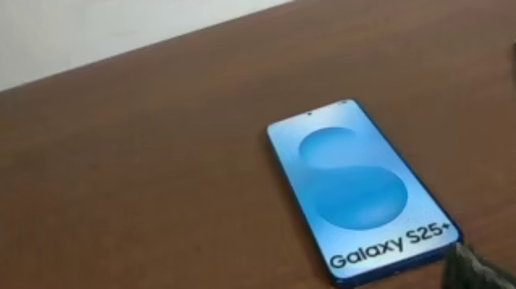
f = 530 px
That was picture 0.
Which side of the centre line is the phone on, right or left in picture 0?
Right.
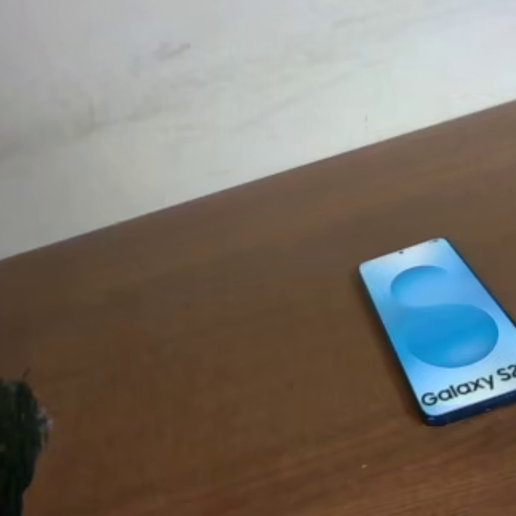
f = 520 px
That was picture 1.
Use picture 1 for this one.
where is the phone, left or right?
Right.
